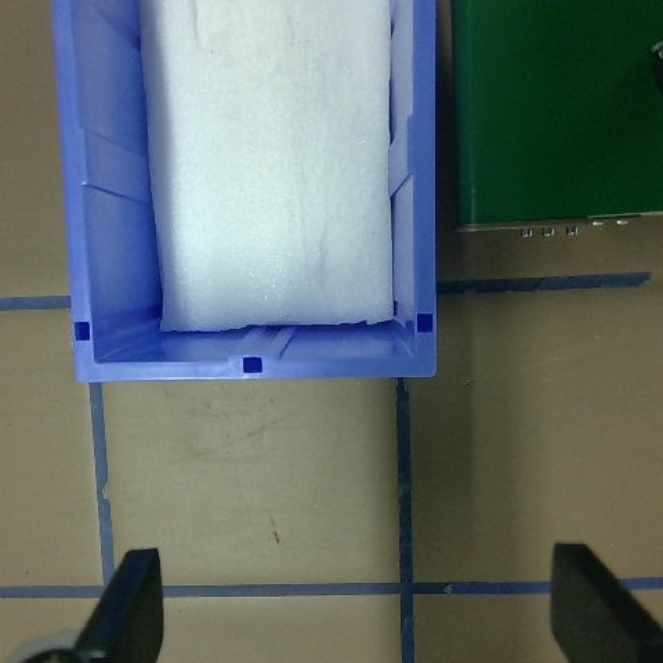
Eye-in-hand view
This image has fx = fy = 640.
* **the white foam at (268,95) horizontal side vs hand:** left
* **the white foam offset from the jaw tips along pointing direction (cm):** 30.1
